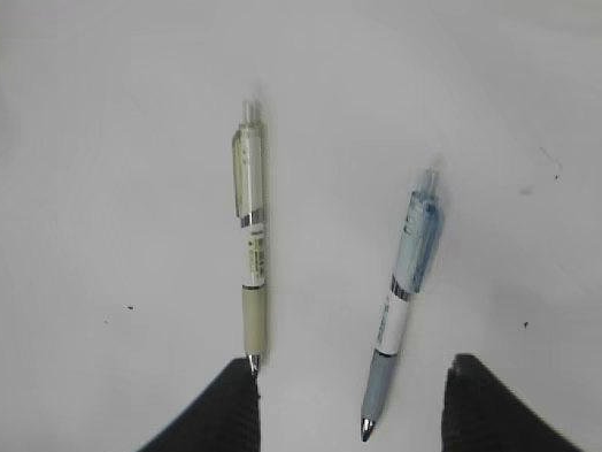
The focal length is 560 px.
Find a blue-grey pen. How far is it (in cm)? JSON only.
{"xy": [422, 227], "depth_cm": 26.9}
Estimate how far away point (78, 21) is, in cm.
29.2
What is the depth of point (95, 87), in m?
0.299
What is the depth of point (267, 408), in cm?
32.4
